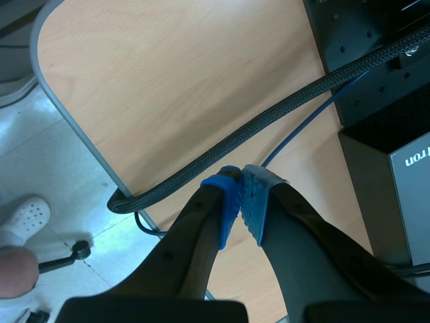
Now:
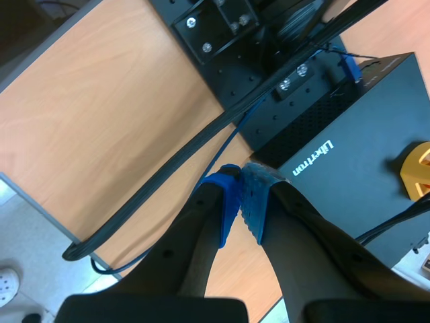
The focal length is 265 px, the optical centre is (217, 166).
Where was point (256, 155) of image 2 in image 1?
[347, 131]
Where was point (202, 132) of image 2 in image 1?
[301, 92]
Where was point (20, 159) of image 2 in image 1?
[80, 87]
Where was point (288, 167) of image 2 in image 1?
[402, 154]
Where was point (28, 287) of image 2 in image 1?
[51, 220]
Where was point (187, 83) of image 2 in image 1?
[290, 25]
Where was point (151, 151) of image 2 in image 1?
[230, 104]
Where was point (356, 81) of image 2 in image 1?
out of view
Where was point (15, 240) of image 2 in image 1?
[44, 174]
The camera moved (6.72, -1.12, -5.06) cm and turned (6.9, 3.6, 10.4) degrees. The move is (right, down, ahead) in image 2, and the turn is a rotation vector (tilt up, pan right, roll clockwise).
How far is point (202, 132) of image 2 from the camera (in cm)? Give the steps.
In image 1: (301, 92)
Lens distortion: small
Corrected for the turn = (301, 92) rotated by (-6.9, -3.6, -10.4) degrees = (270, 114)
Shift in x = 270 - 202 = 68 px
Pixels from centre = 270 - 217 = 53 px
Depth = (focal length * move right - pixels from centre * move ahead) / shift = (265 * 6.72 - 53 * (-5.06)) / 68 = (1780.8 - (-268.18)) / 68 = 2048.98 / 68 = 30.1 cm
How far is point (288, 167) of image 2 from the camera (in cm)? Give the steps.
In image 1: (402, 154)
Lens distortion: small
Corrected for the turn = (402, 154) rotated by (-6.9, -3.6, -10.4) degrees = (375, 155)
Shift in x = 375 - 288 = 87 px
Pixels from centre = 375 - 217 = 158 px
Depth = (focal length * move right - pixels from centre * move ahead) / shift = (265 * 6.72 - 158 * (-5.06)) / 87 = (1780.8 - (-799.48)) / 87 = 2580.28 / 87 = 29.7 cm
